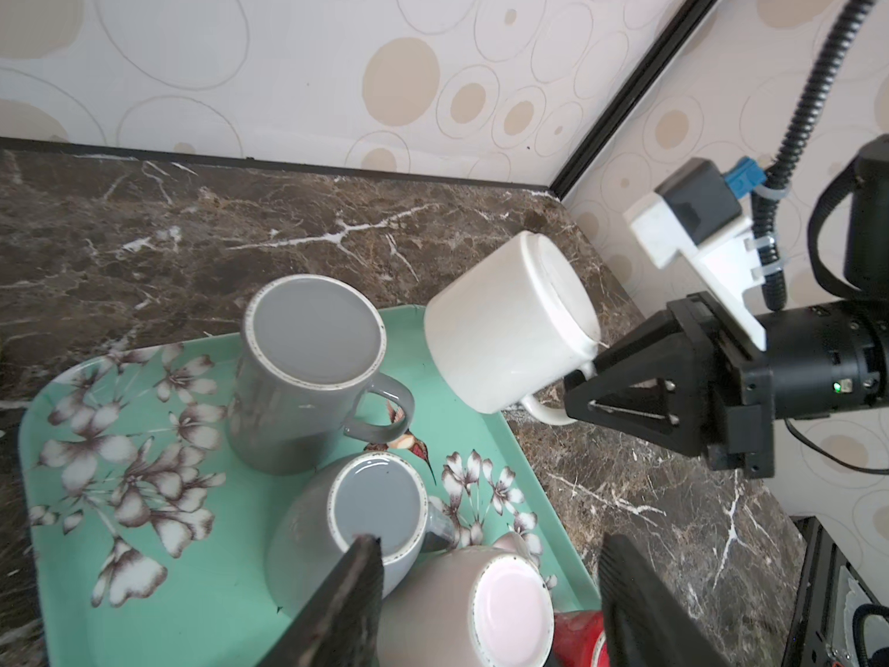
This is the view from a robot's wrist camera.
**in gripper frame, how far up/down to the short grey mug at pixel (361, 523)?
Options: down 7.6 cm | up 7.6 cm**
down 7.6 cm

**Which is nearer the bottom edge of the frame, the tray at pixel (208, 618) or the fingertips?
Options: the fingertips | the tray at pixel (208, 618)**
the tray at pixel (208, 618)

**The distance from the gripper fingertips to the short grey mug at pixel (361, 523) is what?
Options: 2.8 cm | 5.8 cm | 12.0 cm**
12.0 cm

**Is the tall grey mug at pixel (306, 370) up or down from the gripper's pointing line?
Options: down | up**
down

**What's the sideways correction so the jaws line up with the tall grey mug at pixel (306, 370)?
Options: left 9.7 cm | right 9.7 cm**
left 9.7 cm

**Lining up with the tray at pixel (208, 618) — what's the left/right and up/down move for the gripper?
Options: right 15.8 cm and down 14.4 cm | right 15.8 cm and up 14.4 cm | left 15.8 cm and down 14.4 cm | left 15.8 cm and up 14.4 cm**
left 15.8 cm and down 14.4 cm

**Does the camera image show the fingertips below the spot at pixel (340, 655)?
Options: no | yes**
no

